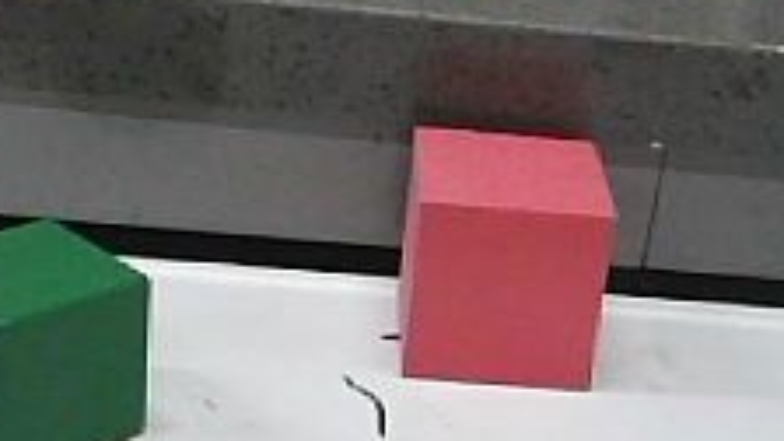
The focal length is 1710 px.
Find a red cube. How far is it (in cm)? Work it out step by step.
Location: (509, 215)
Edges: (496, 379), (516, 135)
Size in the image = sqrt((516 - 496)^2 + (379 - 135)^2) = 245 px
Physical size ≈ 7.9 cm
Distance from the camera = focal length * physical size / size in the image = 1710 * 7.9 / 245 = 55.1 cm
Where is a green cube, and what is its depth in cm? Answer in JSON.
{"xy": [19, 320], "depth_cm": 43.8}
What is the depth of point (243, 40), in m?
0.556
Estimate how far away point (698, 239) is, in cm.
59.3
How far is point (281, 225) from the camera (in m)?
0.589
